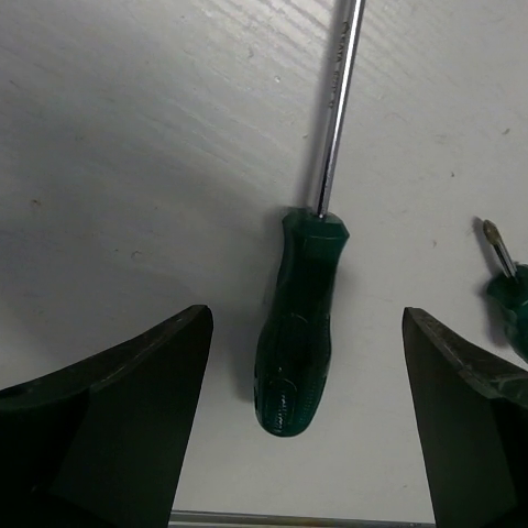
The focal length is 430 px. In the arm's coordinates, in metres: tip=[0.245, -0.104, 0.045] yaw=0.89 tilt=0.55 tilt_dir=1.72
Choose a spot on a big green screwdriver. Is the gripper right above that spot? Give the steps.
Big green screwdriver: pixel (307, 297)
Spot straight below the gripper: (294, 300)
Gap right in the picture ≈ 0.004 m
Gap up in the picture ≈ 0.001 m
Picture right, in the arm's axes = (cos(yaw), sin(yaw)) = (cos(0.89), sin(0.89)) = (0.629, 0.777)
Picture up, in the arm's axes = (-sin(yaw), cos(yaw)) = (-0.777, 0.629)
Move = gap right · picture right + gap up · picture up = 0.004 · (0.629, 0.777) + 0.001 · (-0.777, 0.629) = (0.002, 0.004) m
New position = tip + move = (0.245, -0.104) + (0.002, 0.004) = (0.247, -0.100) m
Distance to move = √(0.002² + 0.004²) = 0.004 m
Lined up (within 0.02 m)? 0.004 < 0.02, so yes
